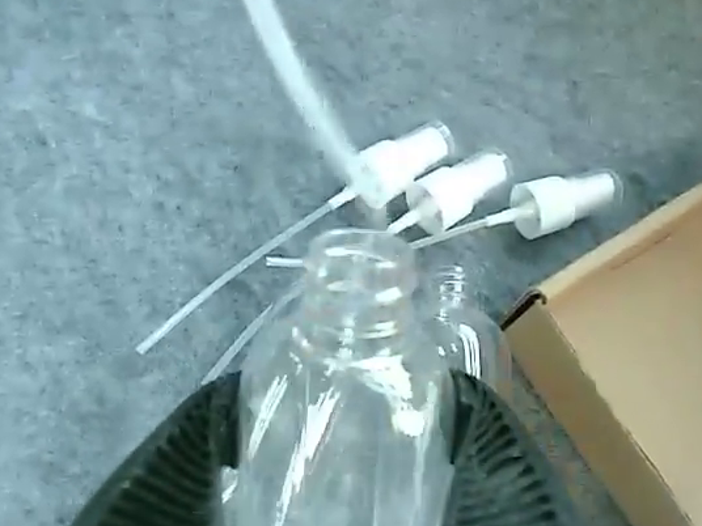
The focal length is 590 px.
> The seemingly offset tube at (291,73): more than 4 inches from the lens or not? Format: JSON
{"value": true}
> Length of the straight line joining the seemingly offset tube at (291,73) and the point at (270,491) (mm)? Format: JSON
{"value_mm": 198}
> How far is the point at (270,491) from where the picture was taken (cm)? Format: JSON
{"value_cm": 11.4}
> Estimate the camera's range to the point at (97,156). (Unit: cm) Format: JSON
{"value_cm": 23.6}
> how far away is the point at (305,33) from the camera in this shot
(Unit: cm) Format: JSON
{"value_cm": 27.5}
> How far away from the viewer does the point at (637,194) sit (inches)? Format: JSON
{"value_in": 10.1}
